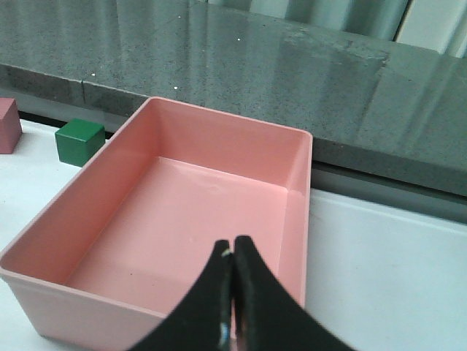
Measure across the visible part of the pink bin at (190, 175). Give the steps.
Actual span ≈ 24.7 cm
Edges: (34, 219), (306, 232)
Span in the image = √((306 - 34)² + (232 - 219)²) = 272 px
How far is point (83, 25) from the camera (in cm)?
71.7
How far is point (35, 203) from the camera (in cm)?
45.7
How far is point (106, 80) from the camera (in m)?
0.55
